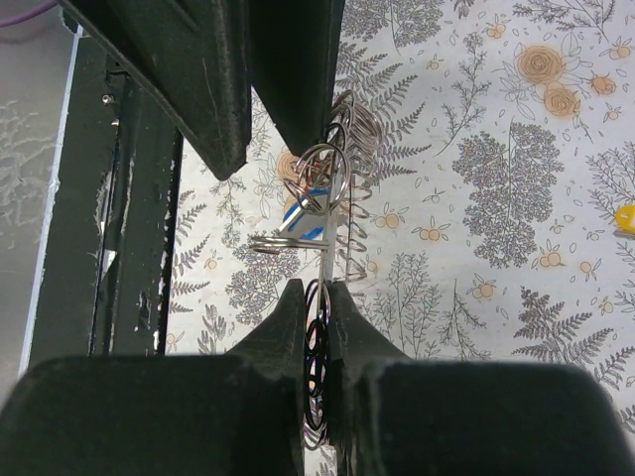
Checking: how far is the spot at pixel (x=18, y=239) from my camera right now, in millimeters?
370

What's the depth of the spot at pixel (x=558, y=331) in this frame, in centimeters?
29.7

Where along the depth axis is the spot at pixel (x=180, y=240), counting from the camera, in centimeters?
35.3

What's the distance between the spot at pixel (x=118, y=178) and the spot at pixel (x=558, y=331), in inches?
16.1

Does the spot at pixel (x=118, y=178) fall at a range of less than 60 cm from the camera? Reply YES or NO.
YES.

